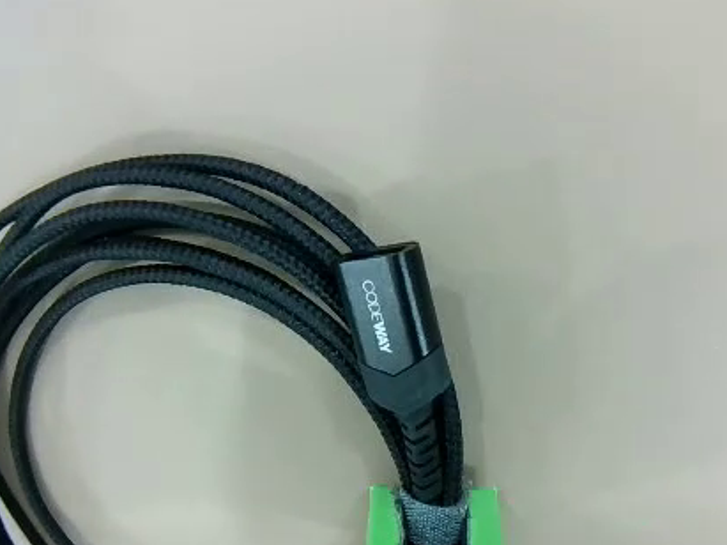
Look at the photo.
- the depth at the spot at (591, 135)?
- I'd say 0.13m.
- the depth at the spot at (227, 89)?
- I'd say 0.14m.
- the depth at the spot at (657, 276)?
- I'd say 0.14m.
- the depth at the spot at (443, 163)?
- I'd say 0.14m.
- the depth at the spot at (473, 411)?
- I'd say 0.15m.
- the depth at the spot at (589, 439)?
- I'd say 0.15m.
